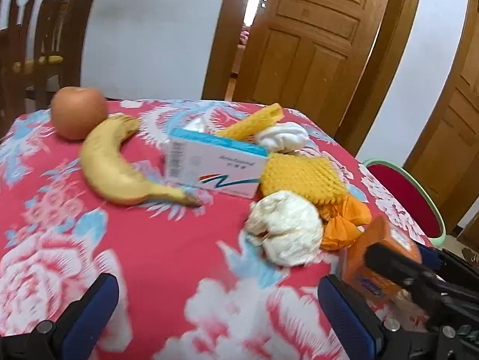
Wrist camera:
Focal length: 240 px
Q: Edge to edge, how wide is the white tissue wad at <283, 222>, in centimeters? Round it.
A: Around 6 centimeters across.
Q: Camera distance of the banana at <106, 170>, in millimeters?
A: Close to 174 millimeters.
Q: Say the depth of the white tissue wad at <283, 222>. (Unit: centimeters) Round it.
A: 17 centimeters or so.
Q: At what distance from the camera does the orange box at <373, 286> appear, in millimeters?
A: Estimated at 140 millimeters.
